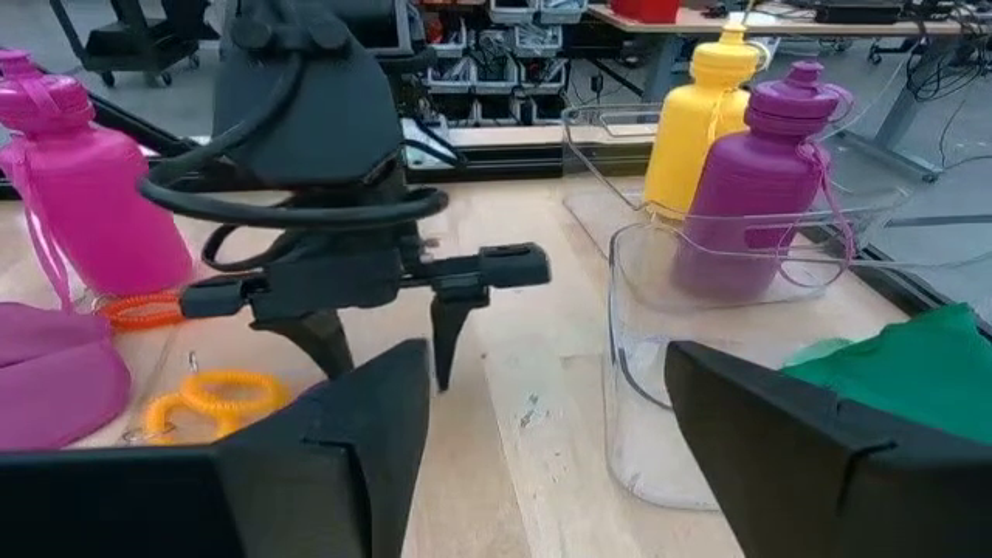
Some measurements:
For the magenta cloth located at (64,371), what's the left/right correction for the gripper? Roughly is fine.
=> left by 11 inches
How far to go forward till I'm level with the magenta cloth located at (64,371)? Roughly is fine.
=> about 7 inches
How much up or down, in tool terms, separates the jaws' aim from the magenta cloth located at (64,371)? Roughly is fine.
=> down by 4 inches
